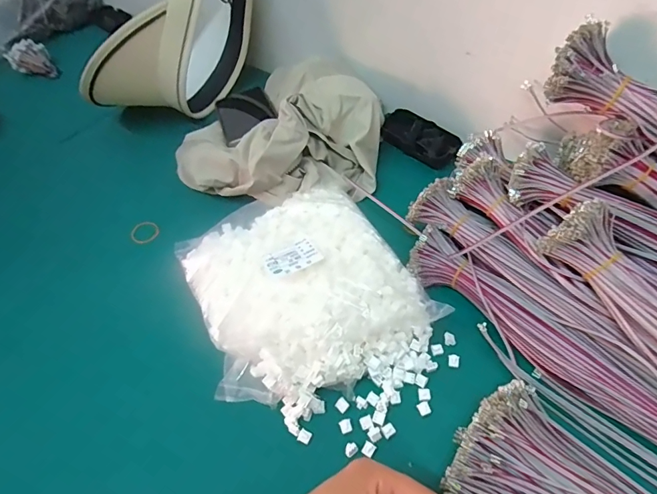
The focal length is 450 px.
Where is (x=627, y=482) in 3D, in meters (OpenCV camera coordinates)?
(0.213, 0.167, 0.322)

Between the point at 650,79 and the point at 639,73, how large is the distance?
11 mm

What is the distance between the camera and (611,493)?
12.34 inches

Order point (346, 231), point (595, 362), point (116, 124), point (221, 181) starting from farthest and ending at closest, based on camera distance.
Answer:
1. point (116, 124)
2. point (221, 181)
3. point (346, 231)
4. point (595, 362)

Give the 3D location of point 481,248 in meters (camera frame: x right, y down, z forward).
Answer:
(0.141, 0.000, 0.408)

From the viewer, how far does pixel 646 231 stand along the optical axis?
1.161 ft

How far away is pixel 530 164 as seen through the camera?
383 millimetres

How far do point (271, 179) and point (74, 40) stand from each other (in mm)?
687

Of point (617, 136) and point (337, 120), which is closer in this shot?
point (617, 136)

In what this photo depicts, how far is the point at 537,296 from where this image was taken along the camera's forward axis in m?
0.389

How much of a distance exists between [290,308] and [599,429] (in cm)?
26.5

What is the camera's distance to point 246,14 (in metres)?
0.634

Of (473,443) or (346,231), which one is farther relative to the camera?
(346,231)

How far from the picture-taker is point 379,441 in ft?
1.203

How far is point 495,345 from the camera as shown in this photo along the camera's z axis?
15.55 inches

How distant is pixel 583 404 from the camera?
1.191 ft

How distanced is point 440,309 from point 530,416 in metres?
0.105

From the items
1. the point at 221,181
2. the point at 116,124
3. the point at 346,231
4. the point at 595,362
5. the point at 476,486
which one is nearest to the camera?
the point at 476,486

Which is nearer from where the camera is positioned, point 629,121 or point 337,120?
point 629,121

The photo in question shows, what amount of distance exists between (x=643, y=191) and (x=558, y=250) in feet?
0.299

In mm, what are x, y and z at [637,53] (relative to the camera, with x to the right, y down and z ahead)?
(273, -170, 376)

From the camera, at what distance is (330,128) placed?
0.521 metres

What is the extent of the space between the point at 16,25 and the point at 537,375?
3.280 feet
